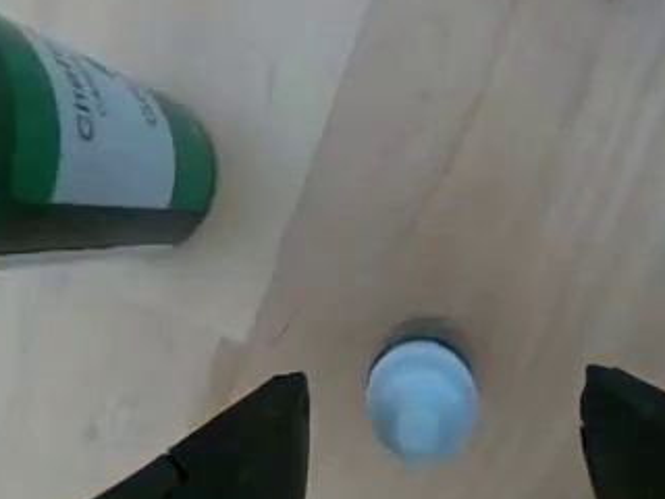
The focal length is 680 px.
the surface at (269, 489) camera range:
8.1 cm
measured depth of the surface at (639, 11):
12.6 cm
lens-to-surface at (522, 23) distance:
13.0 cm
